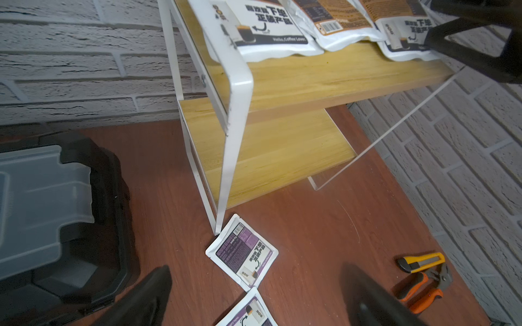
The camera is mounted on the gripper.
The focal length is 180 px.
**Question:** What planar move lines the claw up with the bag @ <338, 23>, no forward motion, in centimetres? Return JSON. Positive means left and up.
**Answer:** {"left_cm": -7.1, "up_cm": 12.2}

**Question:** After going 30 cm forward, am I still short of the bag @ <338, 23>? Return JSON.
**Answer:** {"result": false}

